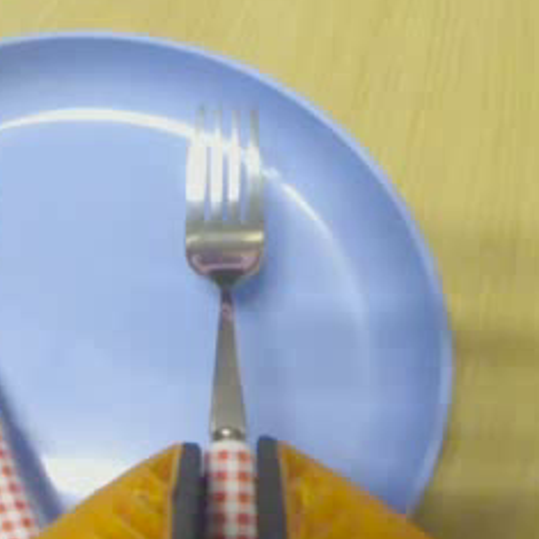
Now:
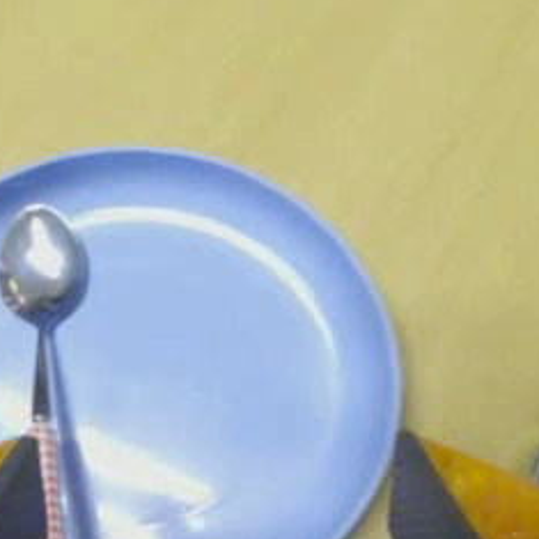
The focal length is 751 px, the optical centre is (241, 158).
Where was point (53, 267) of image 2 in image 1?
out of view
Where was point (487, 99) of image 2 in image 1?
out of view
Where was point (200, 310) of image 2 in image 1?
[147, 210]
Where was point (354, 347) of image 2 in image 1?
[351, 220]
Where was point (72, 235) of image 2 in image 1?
out of view
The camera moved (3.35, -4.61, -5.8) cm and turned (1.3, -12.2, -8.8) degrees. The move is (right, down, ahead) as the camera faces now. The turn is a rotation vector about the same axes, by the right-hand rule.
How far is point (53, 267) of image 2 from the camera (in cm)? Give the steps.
Match in image 1: out of view, so can't triangulate
Depth ~ 29.9 cm
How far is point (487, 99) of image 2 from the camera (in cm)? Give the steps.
Match in image 1: out of view, so can't triangulate
Depth ~ 35.4 cm
